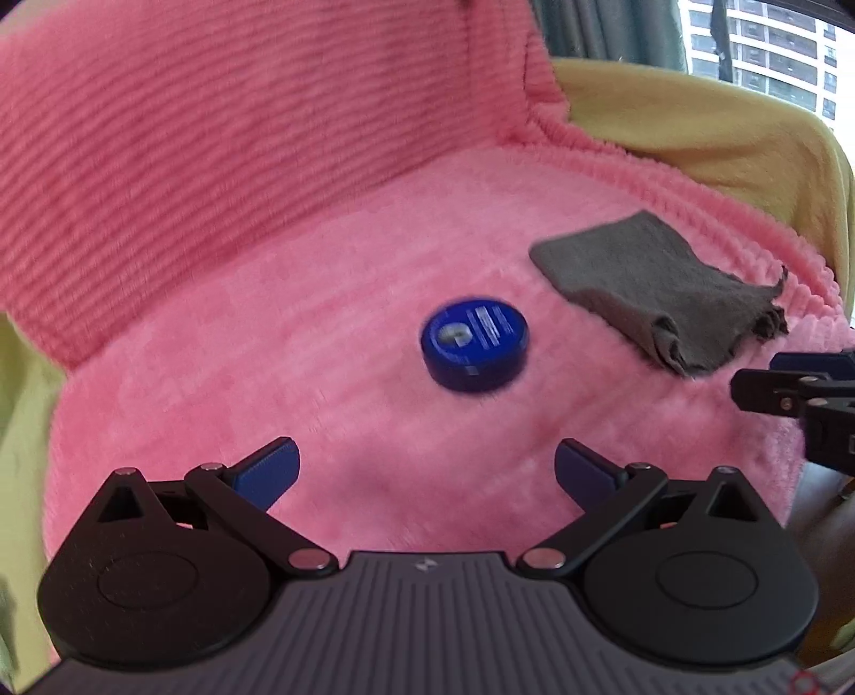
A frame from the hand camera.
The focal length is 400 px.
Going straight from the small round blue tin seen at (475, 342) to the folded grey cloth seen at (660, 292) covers 144 millimeters.
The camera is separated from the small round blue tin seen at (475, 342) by 229 millimeters.
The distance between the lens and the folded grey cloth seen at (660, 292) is 244 millimeters.
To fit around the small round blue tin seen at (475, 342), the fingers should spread 62 millimeters.
